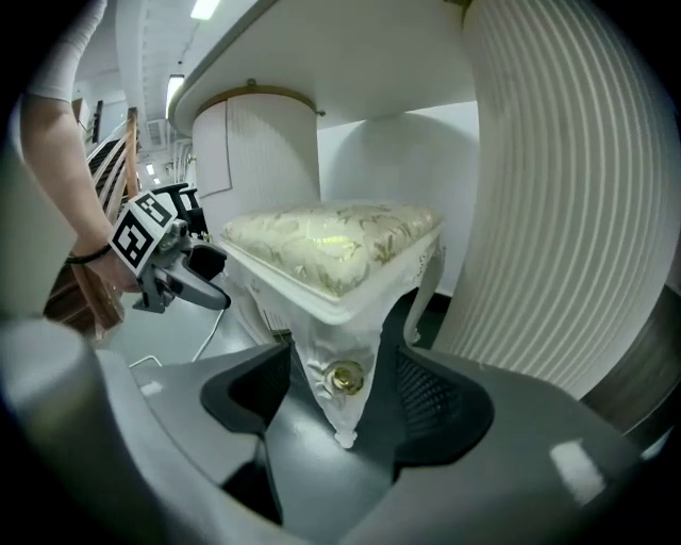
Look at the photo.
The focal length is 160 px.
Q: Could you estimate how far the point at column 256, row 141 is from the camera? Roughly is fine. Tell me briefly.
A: Roughly 0.28 meters.
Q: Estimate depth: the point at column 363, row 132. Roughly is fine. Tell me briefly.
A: Estimated at 0.52 meters.
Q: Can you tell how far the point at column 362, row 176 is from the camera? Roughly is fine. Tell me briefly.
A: About 0.61 meters.
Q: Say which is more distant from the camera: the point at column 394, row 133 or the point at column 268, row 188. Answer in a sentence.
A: The point at column 394, row 133 is farther.
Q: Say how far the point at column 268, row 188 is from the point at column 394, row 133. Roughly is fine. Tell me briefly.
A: 0.48 meters
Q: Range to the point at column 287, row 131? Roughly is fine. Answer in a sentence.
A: It's 0.31 meters away.
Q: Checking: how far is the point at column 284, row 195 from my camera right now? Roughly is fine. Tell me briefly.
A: 0.39 meters from the camera.
